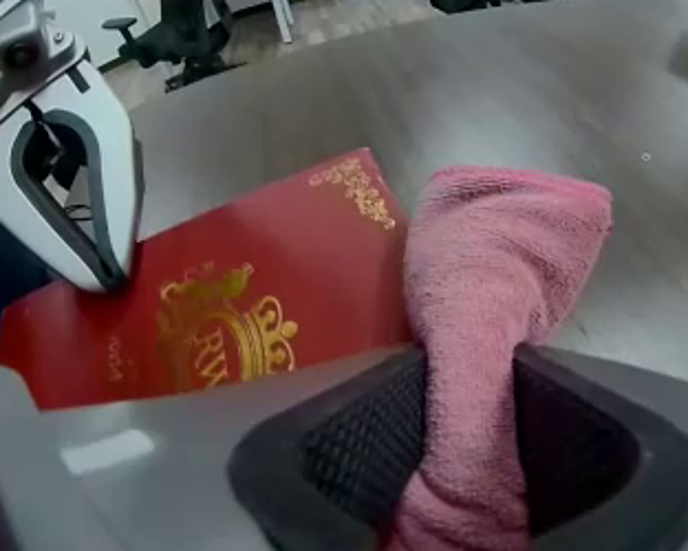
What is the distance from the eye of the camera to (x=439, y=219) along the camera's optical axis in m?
0.11

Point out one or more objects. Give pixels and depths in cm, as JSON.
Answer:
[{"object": "cloth", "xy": [490, 261], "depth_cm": 9.8}, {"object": "book", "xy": [241, 294], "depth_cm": 15.8}]

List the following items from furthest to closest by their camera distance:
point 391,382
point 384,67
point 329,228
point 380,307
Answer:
point 384,67, point 329,228, point 380,307, point 391,382

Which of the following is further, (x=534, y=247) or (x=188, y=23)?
(x=188, y=23)

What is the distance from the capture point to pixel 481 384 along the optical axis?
0.09 m

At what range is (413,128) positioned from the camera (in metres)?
0.25

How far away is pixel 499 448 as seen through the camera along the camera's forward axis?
0.295 ft

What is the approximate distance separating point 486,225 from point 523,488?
0.09 metres

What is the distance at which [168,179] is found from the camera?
0.30 meters

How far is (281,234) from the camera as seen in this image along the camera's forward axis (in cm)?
16.6

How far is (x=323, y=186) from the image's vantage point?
0.563 feet

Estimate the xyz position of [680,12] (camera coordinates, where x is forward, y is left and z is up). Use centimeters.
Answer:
(25.2, -55.7, 44.3)

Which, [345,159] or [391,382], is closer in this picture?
[391,382]

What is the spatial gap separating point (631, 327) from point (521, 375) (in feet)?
0.35

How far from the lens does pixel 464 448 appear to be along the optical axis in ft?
0.30

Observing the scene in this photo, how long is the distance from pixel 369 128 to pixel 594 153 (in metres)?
0.18

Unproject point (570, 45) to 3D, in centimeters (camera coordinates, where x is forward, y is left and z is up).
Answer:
(26.1, -25.0, 26.5)

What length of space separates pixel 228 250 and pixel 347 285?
0.07m
